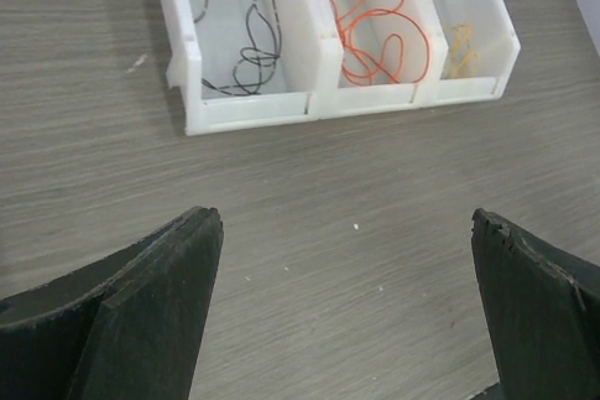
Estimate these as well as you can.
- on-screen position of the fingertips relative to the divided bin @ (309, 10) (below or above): below
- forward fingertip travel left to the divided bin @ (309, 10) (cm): 28.2
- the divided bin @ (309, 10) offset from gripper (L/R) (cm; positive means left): +3.4
